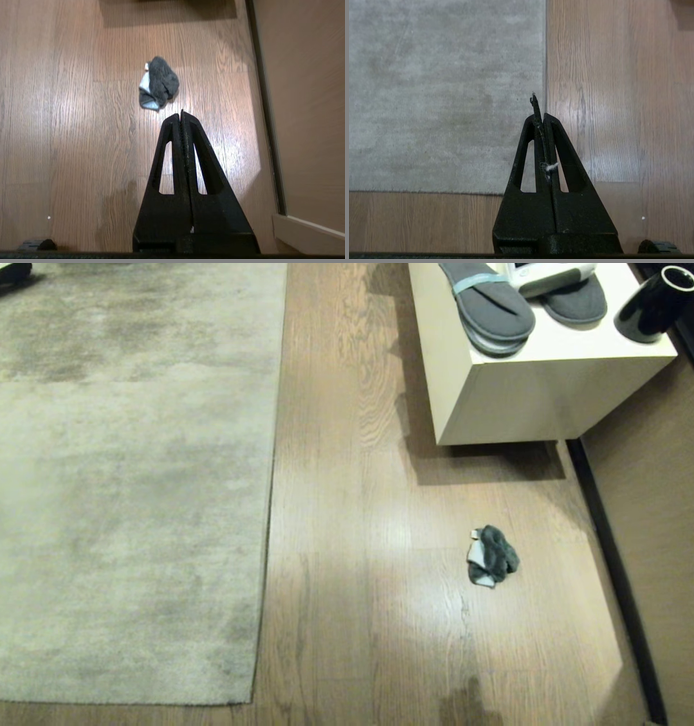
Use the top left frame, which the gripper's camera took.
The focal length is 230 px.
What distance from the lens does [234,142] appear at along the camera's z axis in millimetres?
676

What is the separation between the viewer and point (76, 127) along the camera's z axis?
67.0 centimetres

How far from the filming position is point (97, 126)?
26.43 inches

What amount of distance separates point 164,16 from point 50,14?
1.253 ft

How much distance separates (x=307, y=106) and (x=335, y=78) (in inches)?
3.53

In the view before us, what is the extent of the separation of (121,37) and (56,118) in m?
0.326

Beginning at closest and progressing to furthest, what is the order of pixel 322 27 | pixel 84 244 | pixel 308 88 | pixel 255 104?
pixel 322 27
pixel 308 88
pixel 84 244
pixel 255 104

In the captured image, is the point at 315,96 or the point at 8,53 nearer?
the point at 315,96

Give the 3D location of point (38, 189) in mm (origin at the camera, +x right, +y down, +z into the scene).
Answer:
(-383, 170, 632)

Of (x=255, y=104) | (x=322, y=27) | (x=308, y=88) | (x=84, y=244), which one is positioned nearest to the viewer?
(x=322, y=27)

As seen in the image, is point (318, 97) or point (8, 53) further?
point (8, 53)

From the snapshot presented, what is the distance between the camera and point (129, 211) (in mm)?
627

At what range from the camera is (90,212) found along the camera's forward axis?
624mm

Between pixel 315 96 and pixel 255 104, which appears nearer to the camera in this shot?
pixel 315 96

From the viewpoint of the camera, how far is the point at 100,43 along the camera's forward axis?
0.726m

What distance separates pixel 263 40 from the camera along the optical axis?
65.4cm

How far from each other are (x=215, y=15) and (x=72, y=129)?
0.586m

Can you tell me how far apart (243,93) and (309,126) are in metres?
0.258

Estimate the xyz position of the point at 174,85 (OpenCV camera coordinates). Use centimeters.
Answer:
(0.3, -12.5, 65.3)

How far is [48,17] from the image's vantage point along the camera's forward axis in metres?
0.740

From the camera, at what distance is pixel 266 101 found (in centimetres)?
66.3

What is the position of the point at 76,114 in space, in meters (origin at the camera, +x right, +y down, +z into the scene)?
(-0.290, -0.048, 0.677)

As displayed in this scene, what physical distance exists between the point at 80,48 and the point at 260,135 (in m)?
0.619
